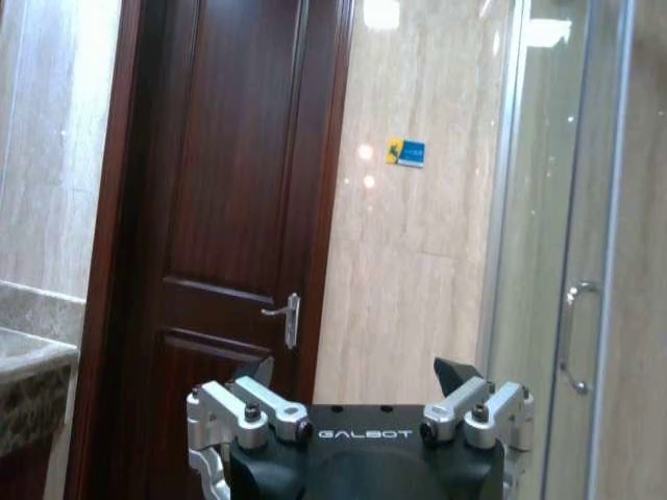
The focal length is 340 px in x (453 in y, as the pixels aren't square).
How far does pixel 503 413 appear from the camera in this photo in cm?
13.8

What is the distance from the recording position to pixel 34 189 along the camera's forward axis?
1195 millimetres

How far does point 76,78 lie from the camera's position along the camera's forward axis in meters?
1.208

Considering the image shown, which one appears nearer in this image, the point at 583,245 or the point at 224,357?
the point at 583,245

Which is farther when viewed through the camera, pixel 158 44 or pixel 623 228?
pixel 158 44

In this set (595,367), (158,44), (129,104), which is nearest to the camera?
(595,367)

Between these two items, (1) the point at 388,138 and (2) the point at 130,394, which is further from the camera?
(2) the point at 130,394

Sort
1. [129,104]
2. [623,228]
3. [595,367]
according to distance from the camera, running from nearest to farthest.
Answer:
1. [595,367]
2. [623,228]
3. [129,104]

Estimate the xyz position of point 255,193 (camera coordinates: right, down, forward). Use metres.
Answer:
(-0.293, -0.164, 1.233)

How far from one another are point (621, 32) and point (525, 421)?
771 mm

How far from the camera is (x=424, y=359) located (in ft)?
3.519

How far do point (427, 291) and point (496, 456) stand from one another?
3.243 feet

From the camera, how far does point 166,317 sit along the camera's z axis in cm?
123.6

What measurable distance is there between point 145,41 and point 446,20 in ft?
3.436

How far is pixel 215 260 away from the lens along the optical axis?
123.4cm

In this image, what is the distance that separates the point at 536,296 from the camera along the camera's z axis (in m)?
0.884

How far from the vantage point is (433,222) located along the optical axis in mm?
1090

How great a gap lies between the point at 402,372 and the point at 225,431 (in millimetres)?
988

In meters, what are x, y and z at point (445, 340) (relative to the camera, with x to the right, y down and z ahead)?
(0.344, 0.206, 1.071)

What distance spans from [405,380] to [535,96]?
0.771 m

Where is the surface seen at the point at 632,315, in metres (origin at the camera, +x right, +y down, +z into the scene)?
(0.904, 0.143, 1.035)

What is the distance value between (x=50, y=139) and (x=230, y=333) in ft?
2.694

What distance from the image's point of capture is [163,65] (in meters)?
1.280
